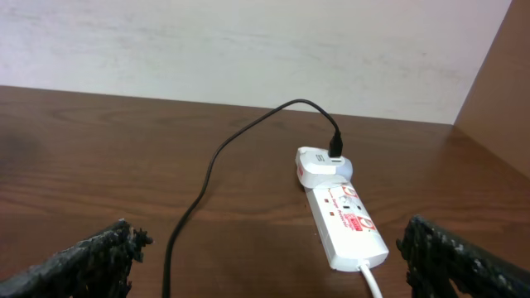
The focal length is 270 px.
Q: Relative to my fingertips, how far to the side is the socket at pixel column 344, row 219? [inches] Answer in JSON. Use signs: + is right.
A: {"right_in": 3.6}
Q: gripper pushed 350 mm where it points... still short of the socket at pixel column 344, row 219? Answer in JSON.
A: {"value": false}
